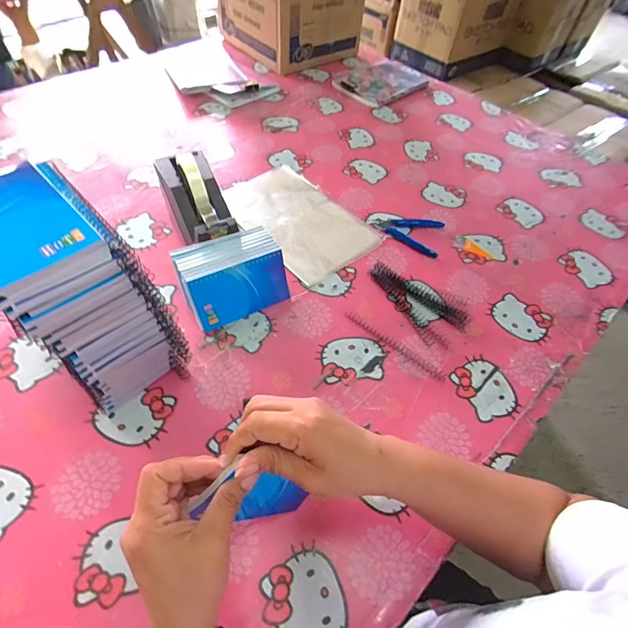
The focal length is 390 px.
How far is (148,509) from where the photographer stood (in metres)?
0.241

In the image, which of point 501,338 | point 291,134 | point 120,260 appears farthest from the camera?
point 291,134

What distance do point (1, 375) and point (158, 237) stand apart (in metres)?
0.283

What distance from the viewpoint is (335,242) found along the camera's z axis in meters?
0.643

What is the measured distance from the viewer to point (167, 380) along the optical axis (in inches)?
18.81

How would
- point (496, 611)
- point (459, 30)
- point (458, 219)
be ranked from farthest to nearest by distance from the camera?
point (459, 30) → point (458, 219) → point (496, 611)

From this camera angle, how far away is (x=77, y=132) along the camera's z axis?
79.7 centimetres

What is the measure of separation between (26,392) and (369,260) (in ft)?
1.623

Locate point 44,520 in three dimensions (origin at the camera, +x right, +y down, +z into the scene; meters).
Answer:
(-0.267, 0.205, 0.383)

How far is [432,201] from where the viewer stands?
28.76 inches

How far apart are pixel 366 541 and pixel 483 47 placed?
2.177 m

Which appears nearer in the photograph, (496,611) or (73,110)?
(496,611)

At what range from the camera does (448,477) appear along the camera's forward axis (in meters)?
0.307

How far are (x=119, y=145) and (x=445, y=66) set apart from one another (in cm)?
154.7

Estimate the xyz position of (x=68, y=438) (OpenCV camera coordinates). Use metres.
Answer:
(-0.274, 0.139, 0.432)

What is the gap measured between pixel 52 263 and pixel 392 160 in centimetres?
68.8

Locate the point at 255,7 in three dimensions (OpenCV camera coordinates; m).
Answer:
(-0.146, -0.758, 0.958)

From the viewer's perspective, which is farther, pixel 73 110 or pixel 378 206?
pixel 73 110

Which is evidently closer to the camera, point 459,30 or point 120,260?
point 120,260

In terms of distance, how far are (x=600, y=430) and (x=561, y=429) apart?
130 mm

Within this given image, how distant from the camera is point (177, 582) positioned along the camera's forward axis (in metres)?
0.234

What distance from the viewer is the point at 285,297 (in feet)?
1.849

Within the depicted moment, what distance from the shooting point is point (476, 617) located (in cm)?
26.0
